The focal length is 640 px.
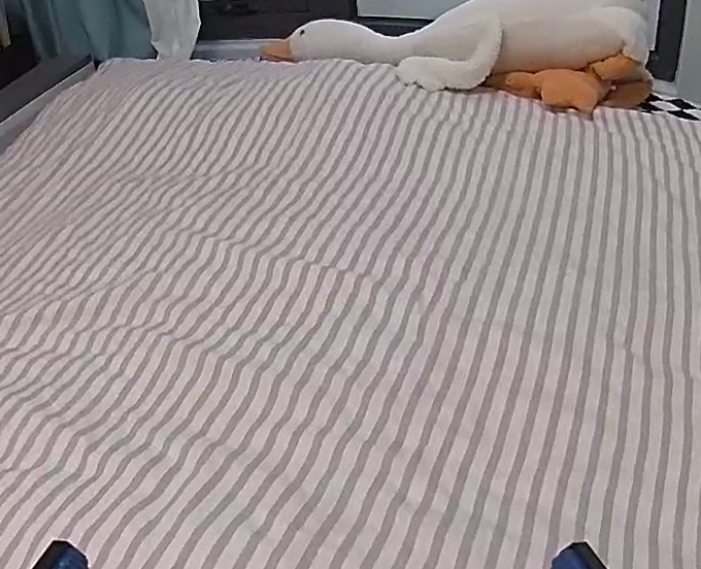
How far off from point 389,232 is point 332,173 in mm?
168

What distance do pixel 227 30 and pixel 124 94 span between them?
48.8 cm

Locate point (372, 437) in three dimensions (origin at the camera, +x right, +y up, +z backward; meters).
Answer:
(0.021, -0.138, -0.563)

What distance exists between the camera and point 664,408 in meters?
0.556

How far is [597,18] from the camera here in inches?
38.67

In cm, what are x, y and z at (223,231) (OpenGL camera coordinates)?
(-16.9, 7.3, -83.7)

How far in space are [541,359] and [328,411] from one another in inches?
8.73

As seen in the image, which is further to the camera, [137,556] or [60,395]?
[60,395]

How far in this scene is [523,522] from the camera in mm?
480

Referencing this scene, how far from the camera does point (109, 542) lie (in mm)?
459

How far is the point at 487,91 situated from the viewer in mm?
1075

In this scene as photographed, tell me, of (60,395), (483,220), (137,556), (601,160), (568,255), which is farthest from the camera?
(601,160)

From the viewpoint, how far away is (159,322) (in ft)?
2.319

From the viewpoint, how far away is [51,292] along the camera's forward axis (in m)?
0.763

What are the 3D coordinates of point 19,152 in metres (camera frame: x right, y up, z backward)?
(-0.616, 0.270, -1.067)

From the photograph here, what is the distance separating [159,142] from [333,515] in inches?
29.90

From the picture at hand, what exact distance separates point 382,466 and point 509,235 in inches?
14.53

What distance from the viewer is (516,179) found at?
0.862m

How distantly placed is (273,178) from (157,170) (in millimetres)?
206

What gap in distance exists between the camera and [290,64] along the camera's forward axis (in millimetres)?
1184

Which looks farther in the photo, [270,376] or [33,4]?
[33,4]

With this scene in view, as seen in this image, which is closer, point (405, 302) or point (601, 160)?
point (405, 302)

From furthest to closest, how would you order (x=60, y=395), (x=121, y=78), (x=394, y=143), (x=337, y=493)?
(x=121, y=78), (x=394, y=143), (x=60, y=395), (x=337, y=493)
